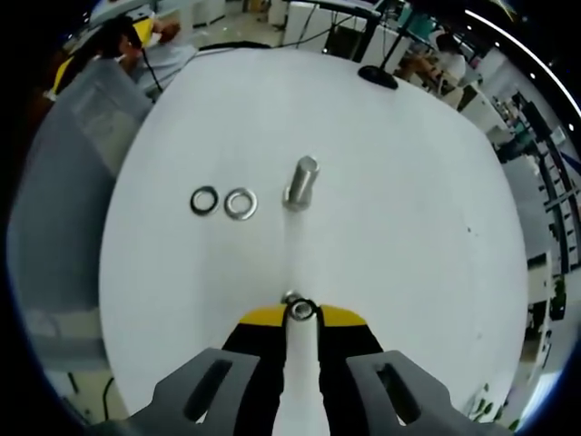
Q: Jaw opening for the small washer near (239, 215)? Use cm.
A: 3.5 cm
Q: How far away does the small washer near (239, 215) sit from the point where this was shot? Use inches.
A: 7.5 in
